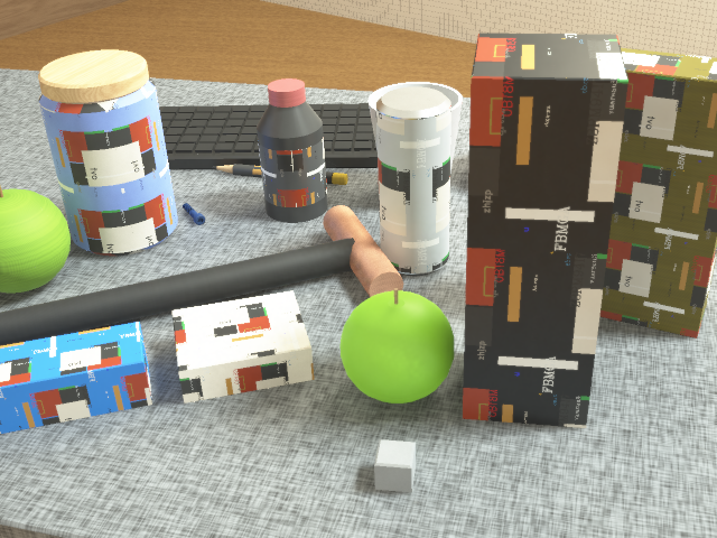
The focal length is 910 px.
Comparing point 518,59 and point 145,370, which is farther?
point 145,370

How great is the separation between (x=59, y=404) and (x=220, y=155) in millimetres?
360

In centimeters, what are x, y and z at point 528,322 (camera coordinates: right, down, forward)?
(9.5, 3.0, 50.5)

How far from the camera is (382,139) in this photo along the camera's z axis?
0.639 meters

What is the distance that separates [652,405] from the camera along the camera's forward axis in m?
0.554

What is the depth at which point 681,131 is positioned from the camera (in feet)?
1.781

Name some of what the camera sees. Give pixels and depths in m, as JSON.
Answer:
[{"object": "can", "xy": [413, 178], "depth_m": 0.641}, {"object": "box", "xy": [664, 195], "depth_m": 0.568}, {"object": "jar", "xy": [109, 150], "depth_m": 0.680}, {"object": "bottle", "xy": [291, 155], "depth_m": 0.734}]

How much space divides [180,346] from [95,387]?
58mm

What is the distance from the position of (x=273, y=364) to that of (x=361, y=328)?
2.78 inches

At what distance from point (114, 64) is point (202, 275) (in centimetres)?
17.9

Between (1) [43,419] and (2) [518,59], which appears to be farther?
(1) [43,419]

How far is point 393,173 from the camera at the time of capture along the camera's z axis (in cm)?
64.4

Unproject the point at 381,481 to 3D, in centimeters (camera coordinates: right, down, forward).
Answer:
(1.3, 11.7, 49.9)

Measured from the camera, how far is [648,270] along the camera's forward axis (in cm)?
59.9

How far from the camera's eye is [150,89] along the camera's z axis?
0.694 metres

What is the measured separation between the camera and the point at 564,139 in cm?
44.4

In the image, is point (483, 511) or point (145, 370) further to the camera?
point (145, 370)

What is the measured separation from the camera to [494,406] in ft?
1.774
